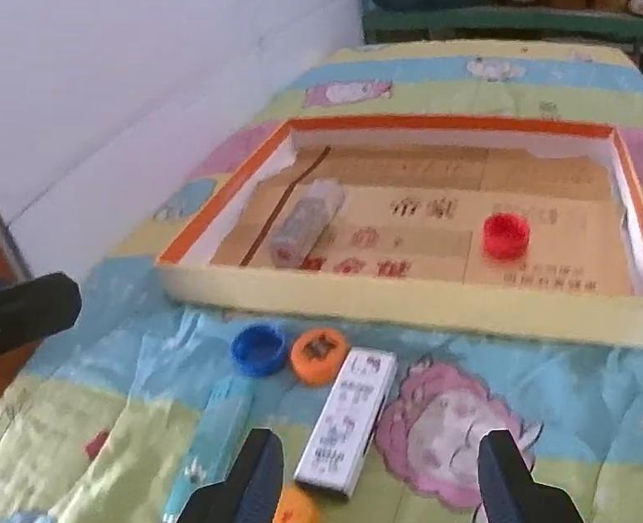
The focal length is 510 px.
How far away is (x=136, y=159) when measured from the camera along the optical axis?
442 mm

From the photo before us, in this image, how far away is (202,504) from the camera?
0.279ft

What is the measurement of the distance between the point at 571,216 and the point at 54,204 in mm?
379

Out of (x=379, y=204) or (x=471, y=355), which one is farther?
(x=379, y=204)

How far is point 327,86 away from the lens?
2.168 ft

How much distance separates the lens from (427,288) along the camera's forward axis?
25.0 centimetres

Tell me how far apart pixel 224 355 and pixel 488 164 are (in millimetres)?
259

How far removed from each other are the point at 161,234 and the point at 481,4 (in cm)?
95.1

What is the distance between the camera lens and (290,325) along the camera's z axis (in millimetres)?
290

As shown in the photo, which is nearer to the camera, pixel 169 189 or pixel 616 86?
pixel 169 189

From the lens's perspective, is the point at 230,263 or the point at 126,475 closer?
the point at 126,475

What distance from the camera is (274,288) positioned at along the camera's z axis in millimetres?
287

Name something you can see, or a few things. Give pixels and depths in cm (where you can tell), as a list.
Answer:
- slim clear-wrapped stick (302, 227)
- worktop (601, 430): 19.6 cm
- white printed rectangular carton (347, 423): 21.9 cm
- red bottle cap (507, 237): 31.3 cm
- open blue plastic bottle cap (258, 349): 28.0 cm
- orange bottle cap (318, 355): 25.6 cm

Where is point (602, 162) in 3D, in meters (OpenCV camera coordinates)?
(0.228, -0.086, 0.370)

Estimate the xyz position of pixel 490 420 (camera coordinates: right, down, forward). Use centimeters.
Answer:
(7.6, 7.2, 21.4)

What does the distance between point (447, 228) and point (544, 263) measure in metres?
0.071

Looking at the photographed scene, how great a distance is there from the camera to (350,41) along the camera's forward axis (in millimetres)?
980

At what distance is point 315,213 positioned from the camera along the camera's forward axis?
34.5cm
